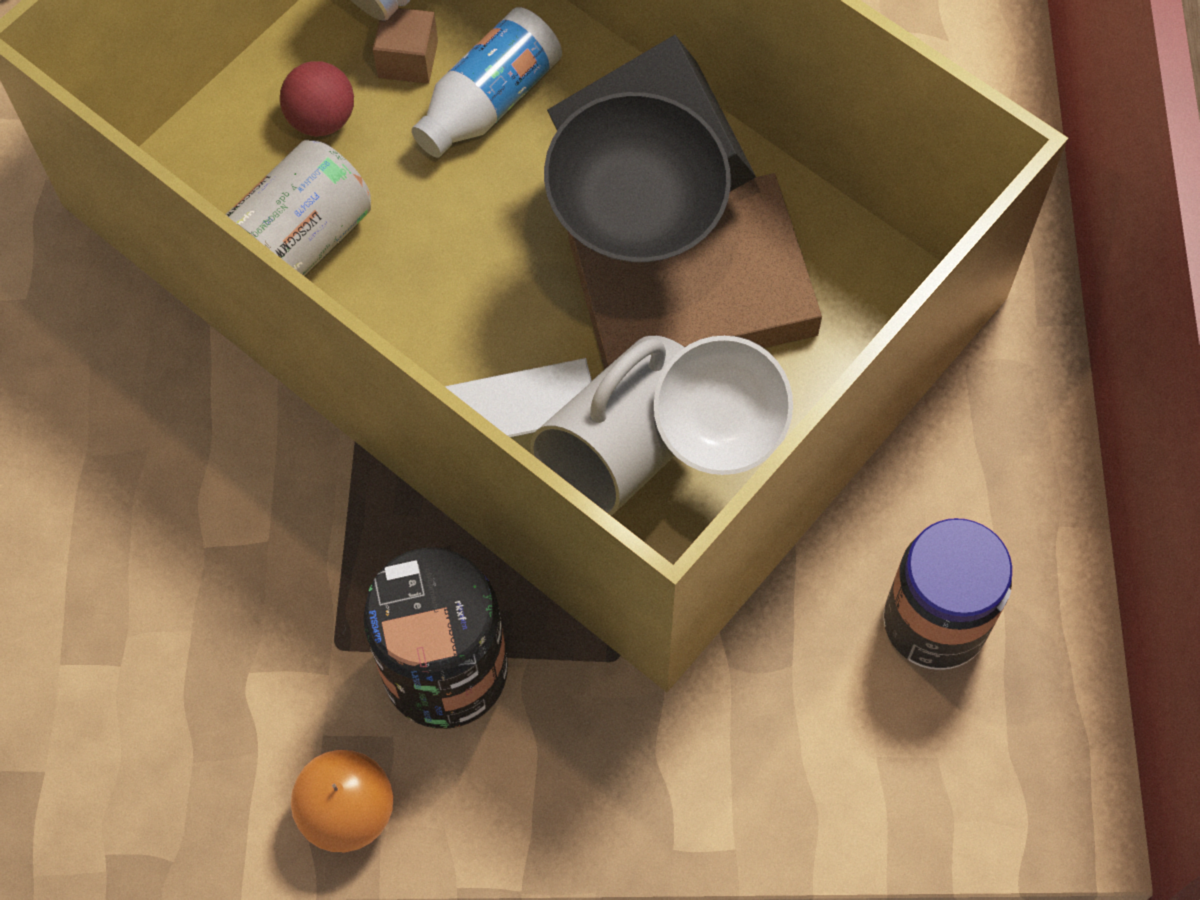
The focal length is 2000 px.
Estimate how far the spot at (293, 579) lies from the mug at (611, 428) in the physical scene. Answer: 0.26 metres
Checking: how far is the mug at (611, 428) from my camera right now? Answer: 1.32 metres
If you measured straight from the jar at (948, 593) to the spot at (574, 412) with a ruler, what would you get? Answer: 0.27 metres
Please tell me whether the spot at (351, 432) or the spot at (699, 558) is farther from the camera. Answer: the spot at (351, 432)
Depth to the jar at (948, 593), please. Answer: 1.29 metres
Please give distance of the ball at (316, 98) from the bowl at (637, 177). Answer: 0.27 metres
How far from the camera would you say the ball at (316, 98) is? Answer: 1.51 metres
